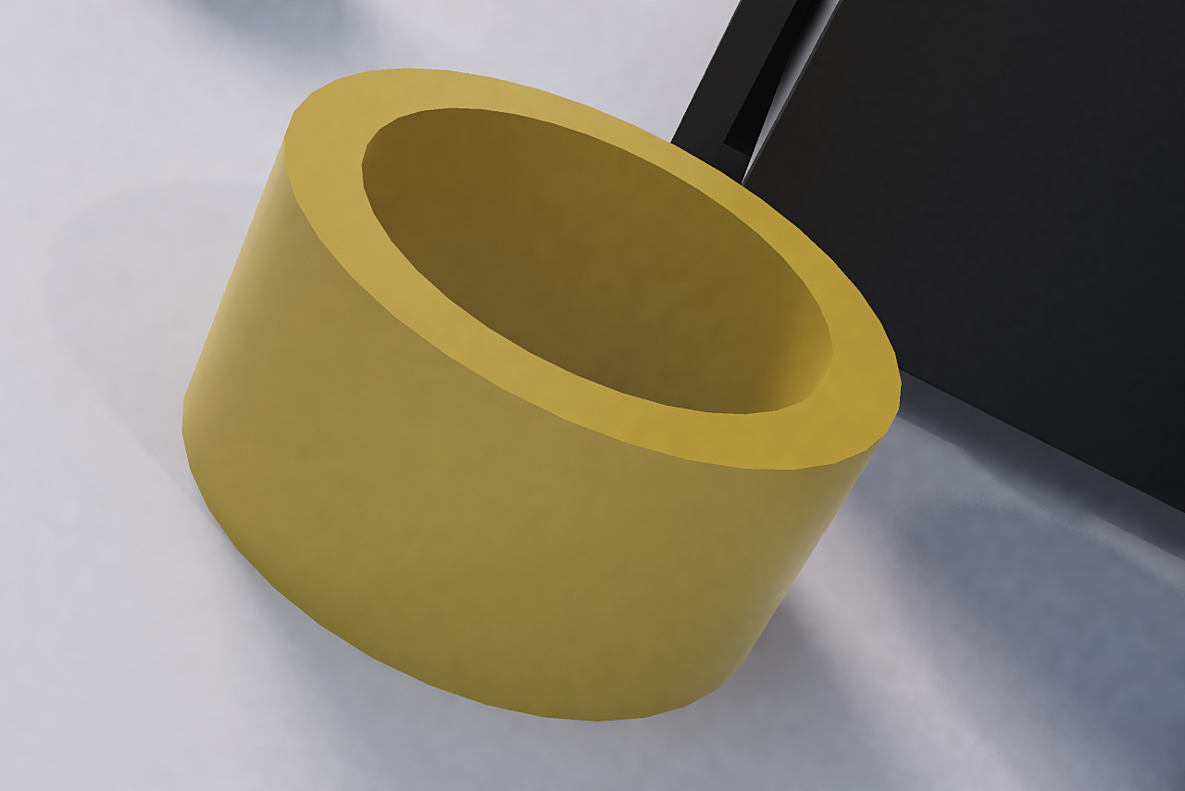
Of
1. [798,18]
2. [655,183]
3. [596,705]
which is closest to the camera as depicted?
[596,705]

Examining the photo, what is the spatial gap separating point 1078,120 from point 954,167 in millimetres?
24

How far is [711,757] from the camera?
11.08 inches

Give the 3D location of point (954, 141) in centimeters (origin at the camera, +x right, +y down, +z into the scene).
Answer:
(6.7, -4.7, 35.9)

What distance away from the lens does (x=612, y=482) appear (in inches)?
9.82

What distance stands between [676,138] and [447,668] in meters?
0.205

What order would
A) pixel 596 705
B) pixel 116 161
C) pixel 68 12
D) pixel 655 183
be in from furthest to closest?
pixel 68 12 > pixel 116 161 > pixel 655 183 > pixel 596 705

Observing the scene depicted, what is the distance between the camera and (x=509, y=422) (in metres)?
0.246

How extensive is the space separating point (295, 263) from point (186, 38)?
153mm

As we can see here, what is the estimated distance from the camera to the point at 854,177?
366mm

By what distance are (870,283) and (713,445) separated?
0.129m

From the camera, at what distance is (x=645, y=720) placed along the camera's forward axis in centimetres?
28.2

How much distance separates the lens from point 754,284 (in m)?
0.317

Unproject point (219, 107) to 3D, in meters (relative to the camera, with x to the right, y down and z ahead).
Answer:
(-0.073, -0.056, 0.378)

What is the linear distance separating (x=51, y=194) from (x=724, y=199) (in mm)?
114

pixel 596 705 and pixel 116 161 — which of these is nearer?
pixel 596 705

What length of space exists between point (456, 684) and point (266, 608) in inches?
1.11

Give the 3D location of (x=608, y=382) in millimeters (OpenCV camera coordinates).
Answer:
(3, -2, 339)

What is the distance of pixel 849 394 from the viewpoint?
11.14 inches

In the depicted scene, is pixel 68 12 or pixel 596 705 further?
pixel 68 12

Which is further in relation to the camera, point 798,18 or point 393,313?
point 798,18

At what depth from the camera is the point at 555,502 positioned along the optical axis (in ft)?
0.824

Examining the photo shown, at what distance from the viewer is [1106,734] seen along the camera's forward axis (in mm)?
330
